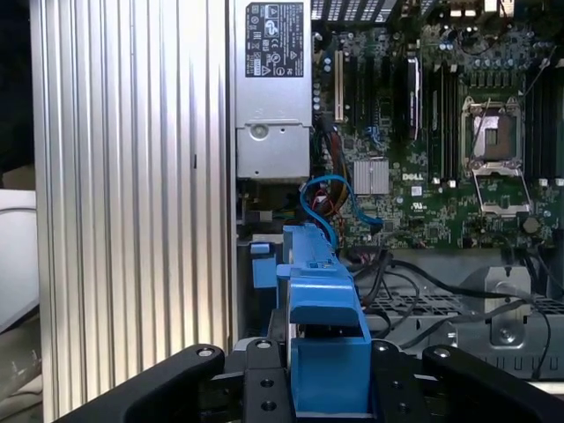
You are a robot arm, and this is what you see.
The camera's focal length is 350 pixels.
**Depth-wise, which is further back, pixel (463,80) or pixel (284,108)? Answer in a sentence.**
Pixel (463,80) is farther.

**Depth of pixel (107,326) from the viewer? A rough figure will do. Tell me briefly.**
About 47 centimetres from the camera.

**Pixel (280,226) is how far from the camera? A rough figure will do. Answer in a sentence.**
It's about 39 centimetres away.

